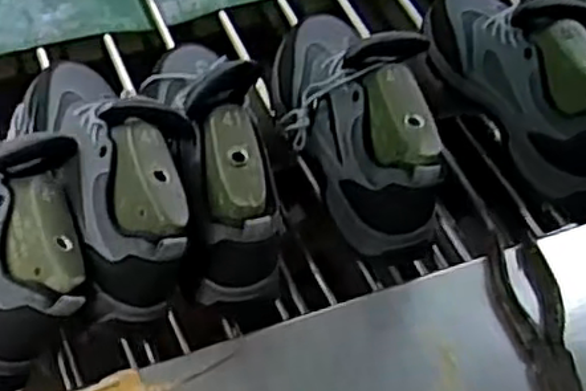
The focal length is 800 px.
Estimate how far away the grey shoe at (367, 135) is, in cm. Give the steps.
Edge pixels: (333, 15), (370, 259)
True size across the line of sight ≈ 22.9 cm
Size in the image = √((370 − 333)² + (259 − 15)²) = 247 px
Depth = focal length × true size / size in the image = 800 × 22.9 / 247 = 74.2 cm
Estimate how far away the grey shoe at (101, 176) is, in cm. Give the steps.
Edge pixels: (50, 66), (164, 315)
True size across the line of sight ≈ 23.8 cm
Size in the image = √((164 − 50)² + (315 − 66)²) = 274 px
Depth = focal length × true size / size in the image = 800 × 23.8 / 274 = 69.5 cm
